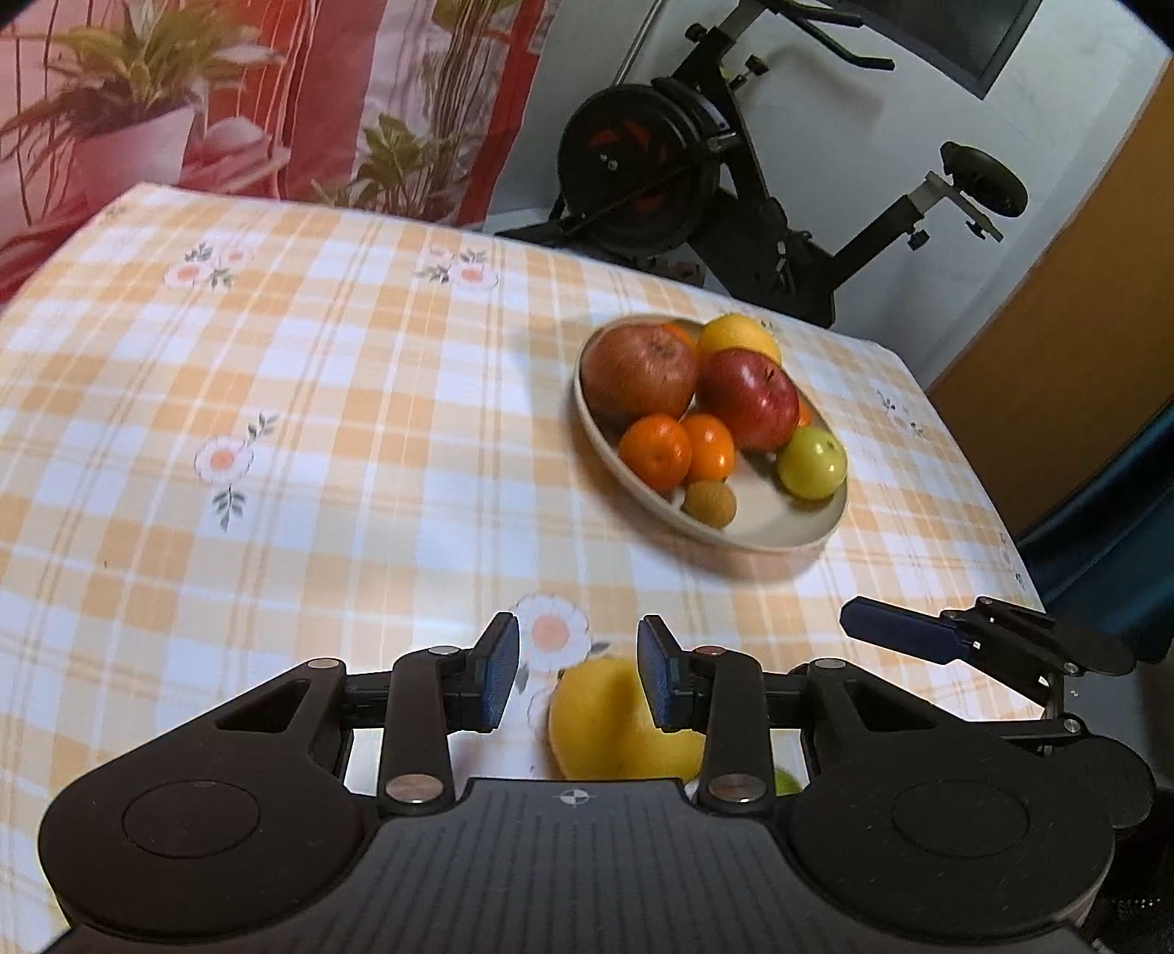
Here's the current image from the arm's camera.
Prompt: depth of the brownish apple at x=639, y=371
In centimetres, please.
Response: Looks like 28.4 centimetres.

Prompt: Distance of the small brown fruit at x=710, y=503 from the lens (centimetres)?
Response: Depth: 28.4 centimetres.

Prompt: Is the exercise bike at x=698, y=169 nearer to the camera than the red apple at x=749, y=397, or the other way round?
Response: That would be the red apple.

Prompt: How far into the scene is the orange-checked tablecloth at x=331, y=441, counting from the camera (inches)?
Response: Estimated at 10.1 inches.

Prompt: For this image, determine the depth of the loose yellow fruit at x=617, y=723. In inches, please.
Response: That's 6.3 inches.

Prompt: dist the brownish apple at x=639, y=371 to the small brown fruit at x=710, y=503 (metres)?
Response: roughly 0.079 metres

